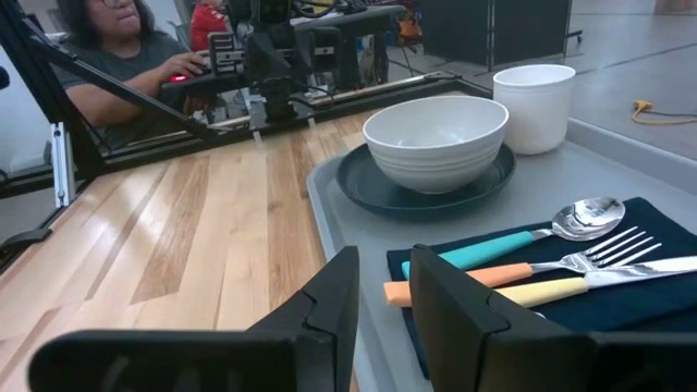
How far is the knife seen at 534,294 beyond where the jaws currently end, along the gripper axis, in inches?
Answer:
4.1in
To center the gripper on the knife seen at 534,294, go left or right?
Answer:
right
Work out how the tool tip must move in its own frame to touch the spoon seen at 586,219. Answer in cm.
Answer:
18.5cm right, 6.3cm down, 17.1cm forward
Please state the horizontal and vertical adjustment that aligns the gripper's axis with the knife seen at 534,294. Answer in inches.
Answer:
4.5in right, 3.5in down
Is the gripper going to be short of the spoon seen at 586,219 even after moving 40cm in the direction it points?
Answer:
no
